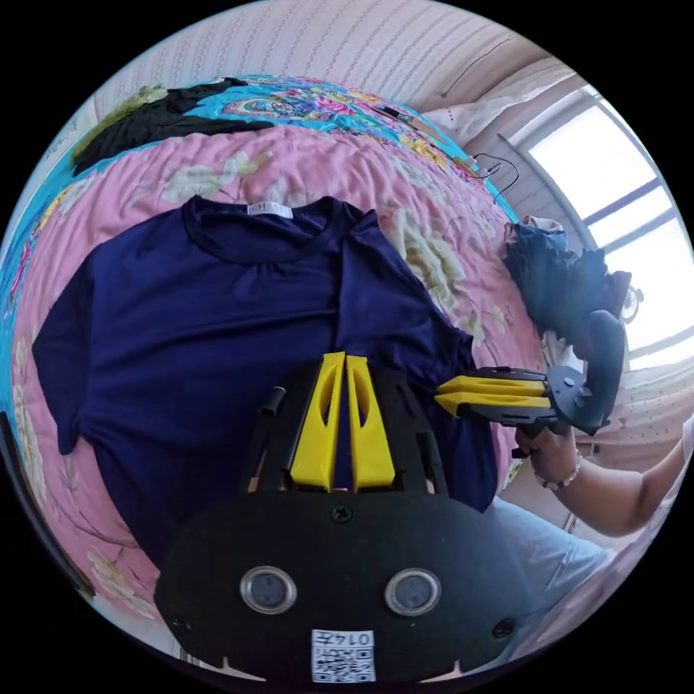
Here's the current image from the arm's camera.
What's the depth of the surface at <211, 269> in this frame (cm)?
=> Seen from the camera, the surface at <211, 269> lies at a depth of 17.1 centimeters.
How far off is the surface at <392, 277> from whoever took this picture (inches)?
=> Measured from the camera, the surface at <392, 277> is 10.1 inches away.
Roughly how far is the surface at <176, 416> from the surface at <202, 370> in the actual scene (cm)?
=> The distance of the surface at <176, 416> from the surface at <202, 370> is about 4.9 centimeters.
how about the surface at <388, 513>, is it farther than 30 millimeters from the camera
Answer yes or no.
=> Yes
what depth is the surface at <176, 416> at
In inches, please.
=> The estimated depth of the surface at <176, 416> from the camera is 5.3 inches.
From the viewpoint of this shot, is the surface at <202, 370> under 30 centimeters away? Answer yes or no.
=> Yes
